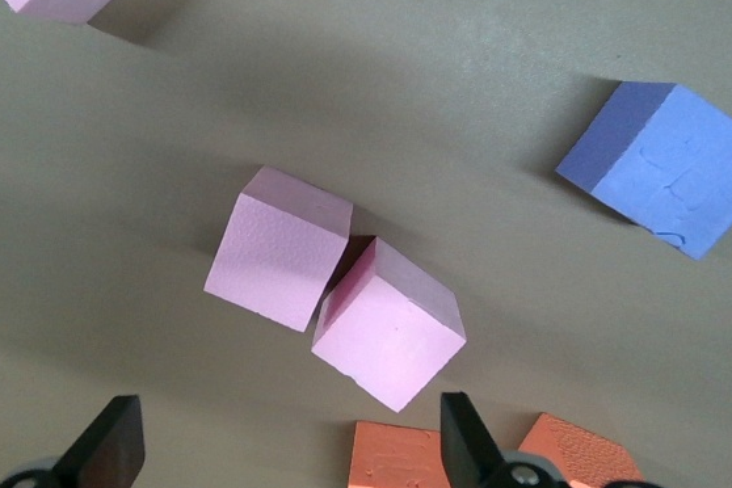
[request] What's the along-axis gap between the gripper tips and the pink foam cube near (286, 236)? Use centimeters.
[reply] 9.7
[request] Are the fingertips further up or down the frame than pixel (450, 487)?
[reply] up
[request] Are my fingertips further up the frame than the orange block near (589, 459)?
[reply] yes
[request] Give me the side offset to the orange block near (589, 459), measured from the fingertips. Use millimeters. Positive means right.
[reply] 173
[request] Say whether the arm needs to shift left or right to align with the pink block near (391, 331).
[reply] right
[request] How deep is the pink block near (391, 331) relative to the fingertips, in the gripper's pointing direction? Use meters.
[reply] 0.103
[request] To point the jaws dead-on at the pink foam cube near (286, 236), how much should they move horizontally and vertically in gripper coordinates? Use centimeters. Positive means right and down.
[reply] (-0.8, -3.8)
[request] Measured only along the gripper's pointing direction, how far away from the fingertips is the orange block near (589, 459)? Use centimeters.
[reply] 13.0
